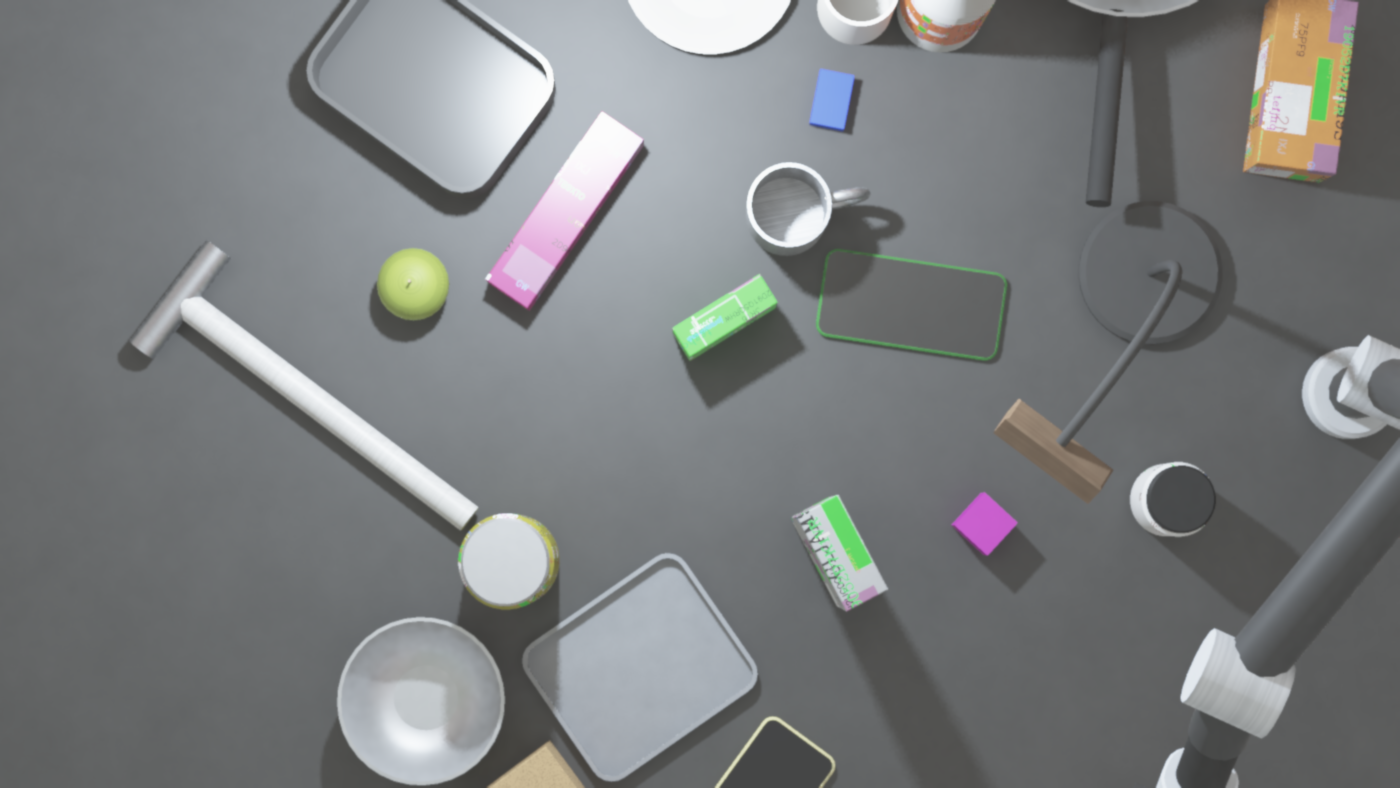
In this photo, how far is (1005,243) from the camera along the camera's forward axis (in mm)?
2773

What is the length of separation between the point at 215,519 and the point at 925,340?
63.5 cm

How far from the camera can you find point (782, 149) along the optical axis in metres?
2.776

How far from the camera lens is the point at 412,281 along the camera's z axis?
271.3 cm

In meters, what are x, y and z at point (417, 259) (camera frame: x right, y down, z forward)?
(-0.241, -0.115, 2.720)

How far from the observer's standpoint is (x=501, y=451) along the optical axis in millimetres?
2764

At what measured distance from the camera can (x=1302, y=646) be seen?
92.00 inches

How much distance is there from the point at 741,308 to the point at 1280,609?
0.583 metres

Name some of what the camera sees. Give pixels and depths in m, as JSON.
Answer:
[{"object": "box", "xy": [1301, 88], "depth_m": 2.708}]

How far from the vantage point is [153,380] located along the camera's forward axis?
2766 mm

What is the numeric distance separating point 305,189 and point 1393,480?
3.281ft

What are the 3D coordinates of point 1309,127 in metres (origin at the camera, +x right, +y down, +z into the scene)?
(0.518, -0.226, 2.706)

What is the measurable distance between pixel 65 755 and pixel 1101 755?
89.6cm

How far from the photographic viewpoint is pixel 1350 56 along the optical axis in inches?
106.65

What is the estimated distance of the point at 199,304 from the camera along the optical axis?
2.746m
